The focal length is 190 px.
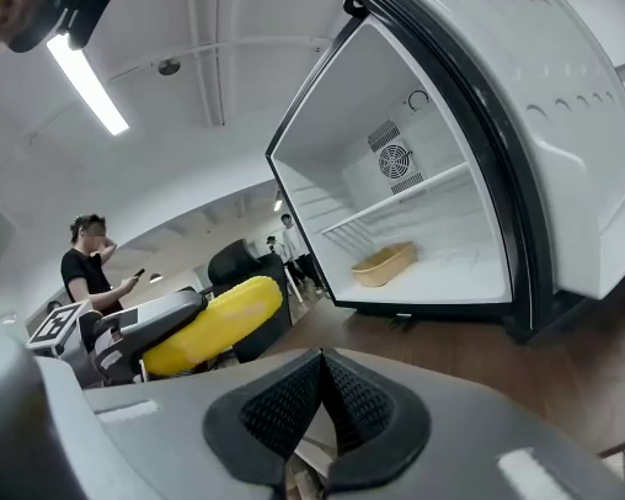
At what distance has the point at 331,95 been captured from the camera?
302 millimetres

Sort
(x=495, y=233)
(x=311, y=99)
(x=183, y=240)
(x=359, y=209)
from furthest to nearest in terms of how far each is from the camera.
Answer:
1. (x=183, y=240)
2. (x=359, y=209)
3. (x=311, y=99)
4. (x=495, y=233)

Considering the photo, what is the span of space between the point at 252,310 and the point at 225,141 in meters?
3.32

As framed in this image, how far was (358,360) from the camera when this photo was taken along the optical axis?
0.296 feet

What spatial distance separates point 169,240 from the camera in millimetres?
3472

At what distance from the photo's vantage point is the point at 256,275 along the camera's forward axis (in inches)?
35.08

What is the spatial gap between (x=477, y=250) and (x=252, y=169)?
309.9 centimetres

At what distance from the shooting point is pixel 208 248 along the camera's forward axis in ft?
12.64

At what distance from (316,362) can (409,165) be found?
0.46 meters

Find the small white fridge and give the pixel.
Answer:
[447,181]

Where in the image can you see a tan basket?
(380, 262)

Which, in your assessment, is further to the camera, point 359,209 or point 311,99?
point 359,209

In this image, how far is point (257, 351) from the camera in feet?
2.97

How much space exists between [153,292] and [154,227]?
235.4 cm

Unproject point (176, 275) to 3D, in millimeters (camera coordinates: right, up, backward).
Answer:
(-3018, -552, -3634)

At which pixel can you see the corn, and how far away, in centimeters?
(209, 324), 15.4 centimeters

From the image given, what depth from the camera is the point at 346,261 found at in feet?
1.68

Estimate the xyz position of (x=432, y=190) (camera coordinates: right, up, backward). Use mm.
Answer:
(283, 143, -381)

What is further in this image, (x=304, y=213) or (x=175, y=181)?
(x=175, y=181)

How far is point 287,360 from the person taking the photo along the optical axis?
9.3 cm
